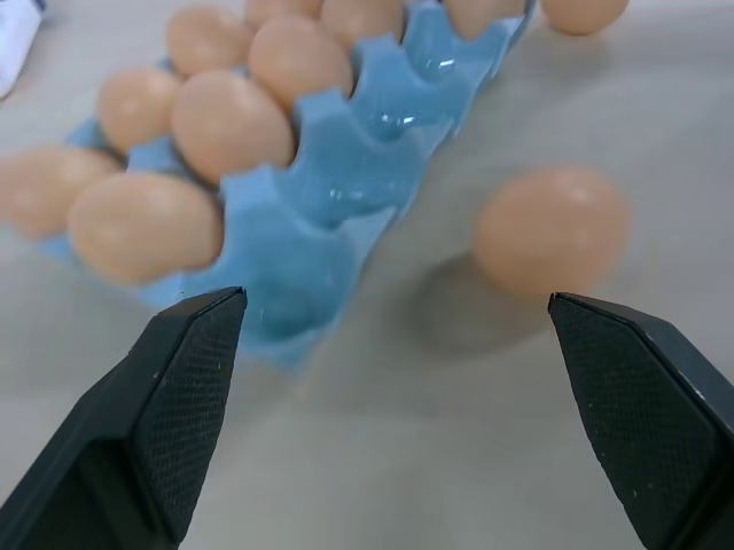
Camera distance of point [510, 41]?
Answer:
roughly 21.4 cm
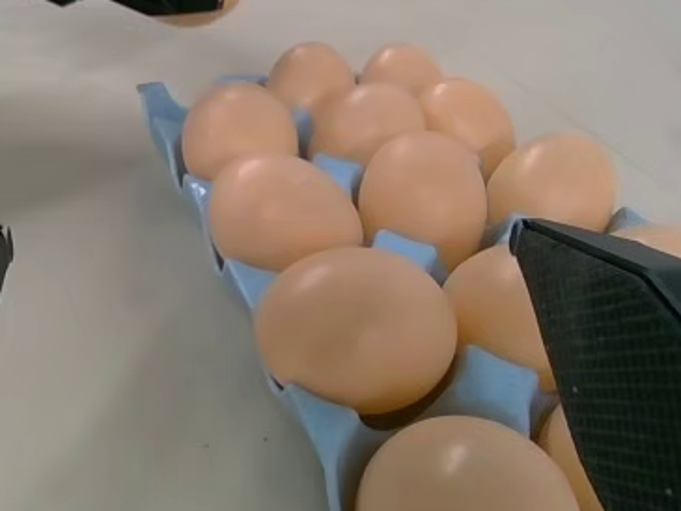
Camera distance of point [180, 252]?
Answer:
roughly 27.0 cm
